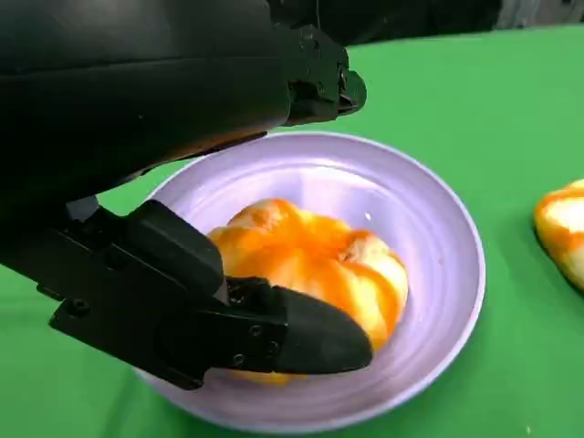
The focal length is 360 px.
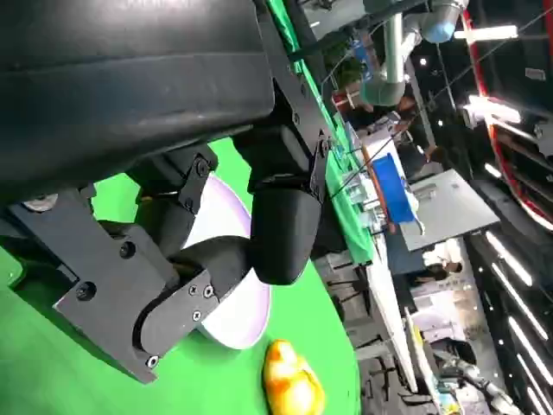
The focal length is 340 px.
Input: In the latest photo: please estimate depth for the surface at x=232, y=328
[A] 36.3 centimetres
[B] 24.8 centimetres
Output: A
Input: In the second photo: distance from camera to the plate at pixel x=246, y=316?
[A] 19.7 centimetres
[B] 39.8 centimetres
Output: B
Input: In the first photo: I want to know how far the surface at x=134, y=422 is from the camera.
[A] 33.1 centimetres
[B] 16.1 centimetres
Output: B
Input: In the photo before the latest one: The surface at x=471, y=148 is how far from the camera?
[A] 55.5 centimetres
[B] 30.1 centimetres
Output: B
